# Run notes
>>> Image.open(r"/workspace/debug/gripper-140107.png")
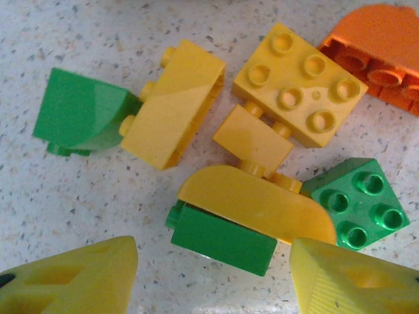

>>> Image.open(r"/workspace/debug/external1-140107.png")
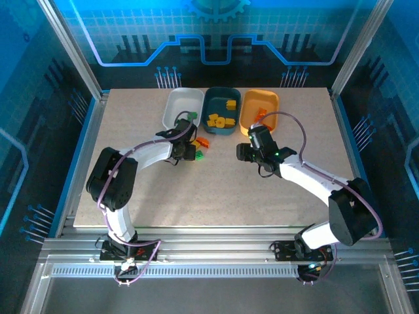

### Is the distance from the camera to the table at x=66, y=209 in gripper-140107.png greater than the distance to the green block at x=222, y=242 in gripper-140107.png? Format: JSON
{"value": true}

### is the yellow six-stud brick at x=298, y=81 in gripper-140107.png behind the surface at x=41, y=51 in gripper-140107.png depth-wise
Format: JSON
{"value": false}

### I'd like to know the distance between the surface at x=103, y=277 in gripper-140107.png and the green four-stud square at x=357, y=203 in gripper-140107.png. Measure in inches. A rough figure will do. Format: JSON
{"value_in": 4}

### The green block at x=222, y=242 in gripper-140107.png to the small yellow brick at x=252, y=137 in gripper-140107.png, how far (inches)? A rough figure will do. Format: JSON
{"value_in": 2}

